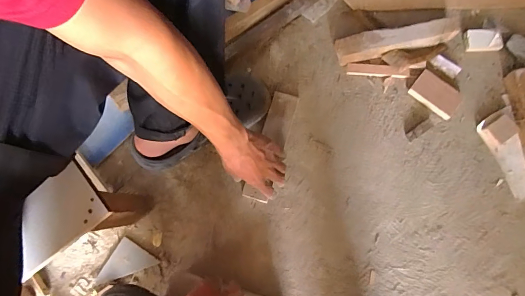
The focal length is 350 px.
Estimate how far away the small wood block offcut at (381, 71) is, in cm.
72.1
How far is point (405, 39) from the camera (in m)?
0.693
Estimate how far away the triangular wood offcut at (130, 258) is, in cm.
65.6
